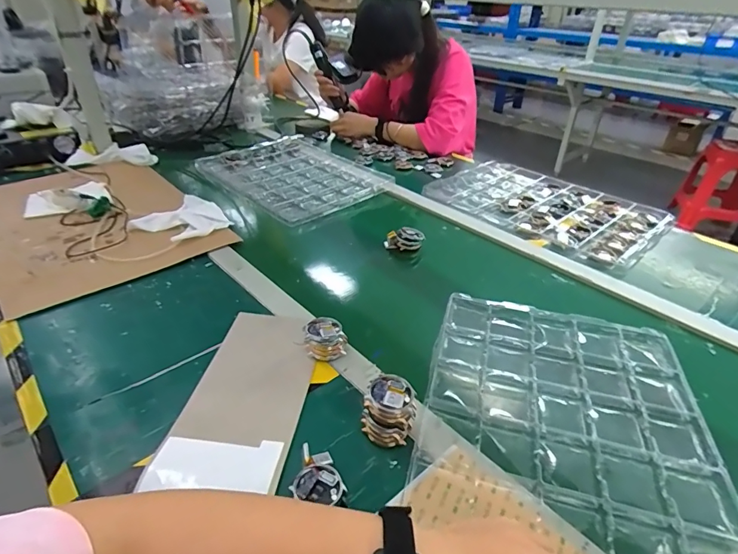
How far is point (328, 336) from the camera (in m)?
0.540
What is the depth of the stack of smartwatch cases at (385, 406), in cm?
45.2
